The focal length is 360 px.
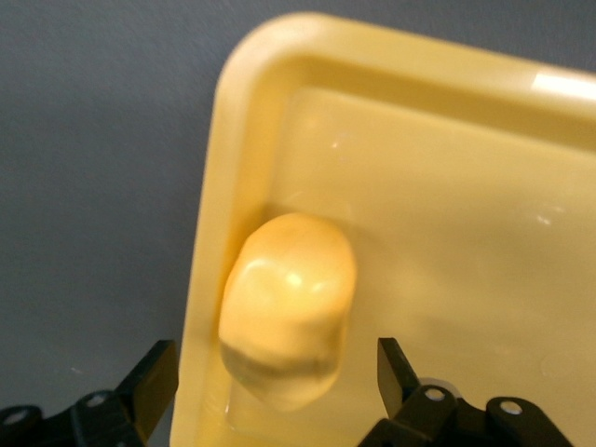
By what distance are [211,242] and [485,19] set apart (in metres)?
0.156

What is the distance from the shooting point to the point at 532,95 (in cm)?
13.5

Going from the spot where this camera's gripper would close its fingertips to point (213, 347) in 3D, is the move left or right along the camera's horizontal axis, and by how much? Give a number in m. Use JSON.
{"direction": "left", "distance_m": 0.036}

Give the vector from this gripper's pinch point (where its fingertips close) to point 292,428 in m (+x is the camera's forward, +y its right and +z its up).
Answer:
(0.063, 0.005, -0.065)

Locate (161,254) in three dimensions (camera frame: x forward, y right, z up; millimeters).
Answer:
(208, -81, -16)

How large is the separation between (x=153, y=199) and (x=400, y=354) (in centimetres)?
14.9

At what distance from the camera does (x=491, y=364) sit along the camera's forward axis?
19.7cm

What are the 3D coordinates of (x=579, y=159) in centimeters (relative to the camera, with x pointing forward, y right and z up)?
(16.2, 12.6, 3.1)

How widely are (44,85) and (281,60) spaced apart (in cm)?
13.3

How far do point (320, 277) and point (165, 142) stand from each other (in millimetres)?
110

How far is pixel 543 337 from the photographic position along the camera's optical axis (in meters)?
0.188

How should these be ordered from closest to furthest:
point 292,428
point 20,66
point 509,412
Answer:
1. point 509,412
2. point 20,66
3. point 292,428

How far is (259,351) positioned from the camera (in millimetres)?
157

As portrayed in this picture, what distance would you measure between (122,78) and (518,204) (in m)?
0.204

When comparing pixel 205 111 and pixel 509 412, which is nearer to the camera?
pixel 509 412

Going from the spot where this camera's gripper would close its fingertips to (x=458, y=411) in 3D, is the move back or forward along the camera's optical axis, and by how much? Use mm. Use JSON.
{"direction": "back", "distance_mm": 62}

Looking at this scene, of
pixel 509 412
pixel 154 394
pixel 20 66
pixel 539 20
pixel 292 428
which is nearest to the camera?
pixel 509 412

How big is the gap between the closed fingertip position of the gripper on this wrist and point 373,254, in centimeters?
7.1

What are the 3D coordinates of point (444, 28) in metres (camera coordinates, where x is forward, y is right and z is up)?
(0.157, 0.063, 0.087)

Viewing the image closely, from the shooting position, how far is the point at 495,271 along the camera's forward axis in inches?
7.12

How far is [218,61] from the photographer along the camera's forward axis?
0.173 m

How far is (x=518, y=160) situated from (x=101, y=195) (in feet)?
0.707

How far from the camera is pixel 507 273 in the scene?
18.1 centimetres

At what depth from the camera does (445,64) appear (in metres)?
0.138

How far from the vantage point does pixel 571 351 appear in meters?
0.189

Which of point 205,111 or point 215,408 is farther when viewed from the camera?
point 215,408

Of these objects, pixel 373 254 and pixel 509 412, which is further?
pixel 373 254
